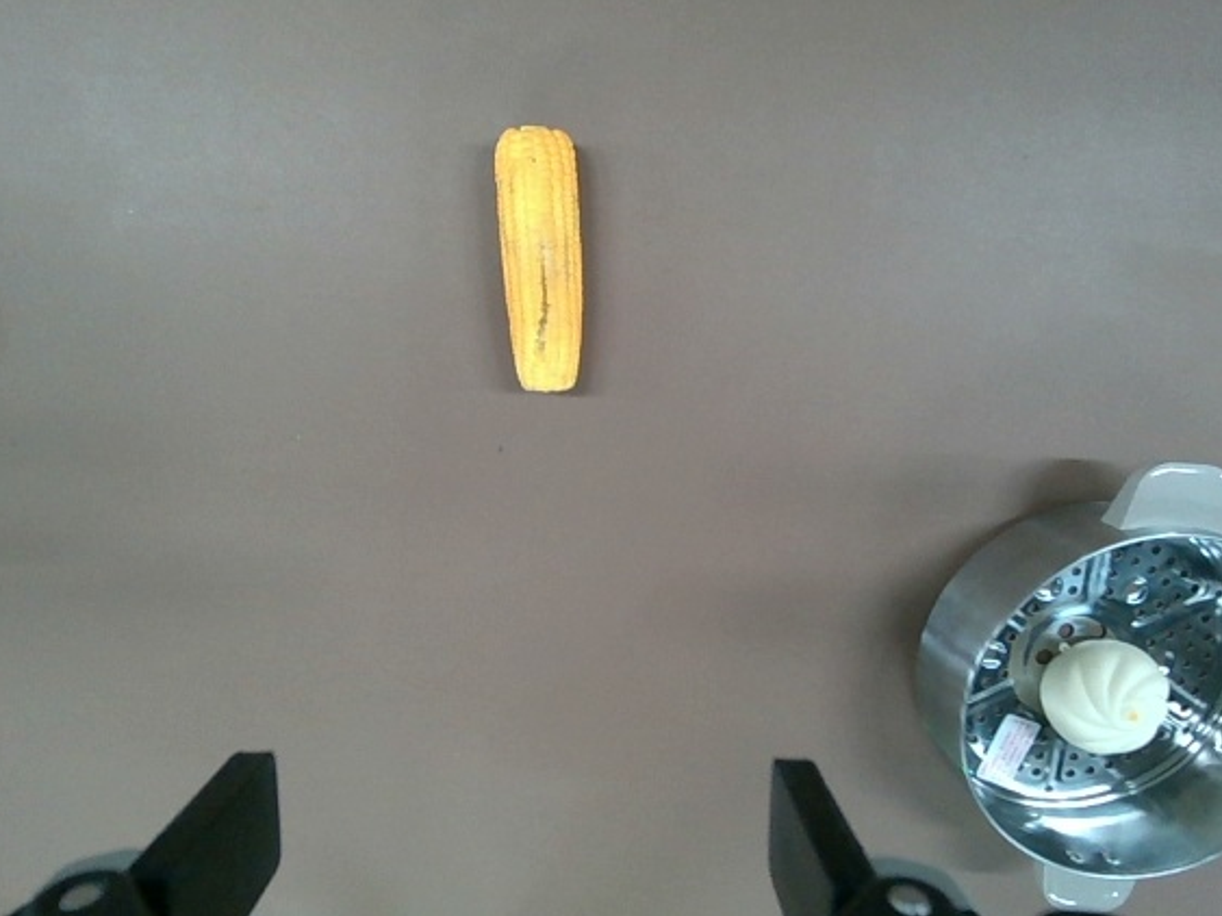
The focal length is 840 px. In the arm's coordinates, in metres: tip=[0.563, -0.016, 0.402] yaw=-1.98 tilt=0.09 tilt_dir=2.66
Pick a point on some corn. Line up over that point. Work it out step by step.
Corn: pixel (535, 159)
Where the gripper would land: (568, 441)
Error right in the image ≈ -0.016 m
Error up in the image ≈ 0.170 m
Image right, in the arm's axes = (cos(yaw), sin(yaw)) = (cos(-1.98), sin(-1.98)) = (-0.398, -0.917)
Image up, in the arm's axes = (-sin(yaw), cos(yaw)) = (0.917, -0.398)
Move = error right × image right + error up × image up = -0.016 × (-0.398, -0.917) + 0.170 × (0.917, -0.398) = (0.162, -0.053) m
Goal = tip + move = (0.563, -0.016) + (0.162, -0.053) = (0.725, -0.069) m
Length of the move = √(0.162² + (-0.053)²) = 0.170 m
Lined up to begin with (within 0.02 m)? 0.170 ≥ 0.02, so no
